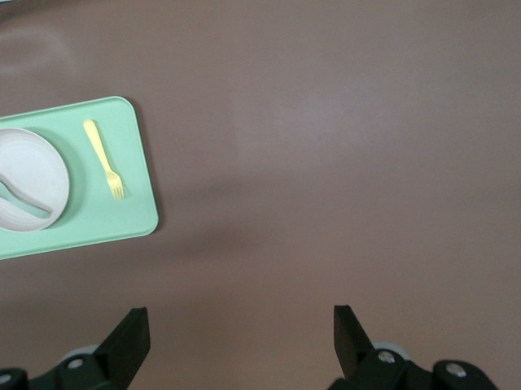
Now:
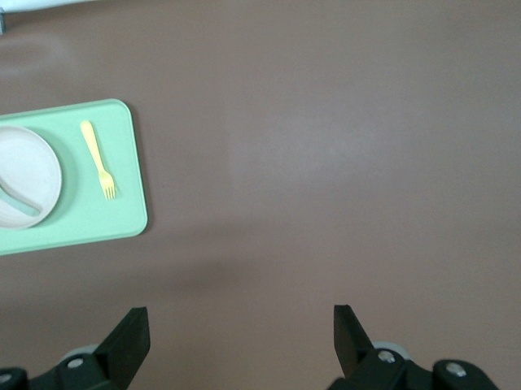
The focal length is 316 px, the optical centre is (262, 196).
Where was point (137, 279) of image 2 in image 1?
[152, 277]
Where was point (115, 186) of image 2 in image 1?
[123, 186]
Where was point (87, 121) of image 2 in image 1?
[90, 120]
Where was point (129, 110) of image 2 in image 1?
[132, 106]
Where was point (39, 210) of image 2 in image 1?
[49, 212]
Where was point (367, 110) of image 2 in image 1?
[381, 99]
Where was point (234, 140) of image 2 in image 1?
[242, 135]
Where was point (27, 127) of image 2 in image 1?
[28, 129]
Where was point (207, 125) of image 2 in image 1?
[215, 120]
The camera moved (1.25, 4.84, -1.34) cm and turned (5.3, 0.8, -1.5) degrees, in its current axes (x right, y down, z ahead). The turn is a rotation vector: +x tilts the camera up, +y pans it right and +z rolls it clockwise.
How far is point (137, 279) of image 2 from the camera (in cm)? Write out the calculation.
In image 1: (152, 277)
Lens distortion: small
With the camera's turn undone = (152, 277) rotated by (-5.3, -0.8, 1.5) degrees = (141, 306)
Disparity in y = 306 - 279 = 27 px
Pixels from centre = 306 - 196 = 110 px
Depth = (focal length * move down - pixels from centre * move ahead) / disparity = (316 * 4.84 - 110 * (-1.34)) / 27 = (1529.44 - (-147.4)) / 27 = 1676.84 / 27 = 62.1 cm
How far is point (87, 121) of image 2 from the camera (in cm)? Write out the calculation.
In image 1: (90, 120)
Lens distortion: small
With the camera's turn undone = (90, 120) rotated by (-5.3, -0.8, 1.5) degrees = (89, 145)
Disparity in y = 145 - 121 = 24 px
Pixels from centre = 145 - 196 = -51 px
Depth = (focal length * move down - pixels from centre * move ahead) / disparity = (316 * 4.84 - (-51) * (-1.34)) / 24 = (1529.44 - 68.34) / 24 = 1461.1 / 24 = 60.9 cm
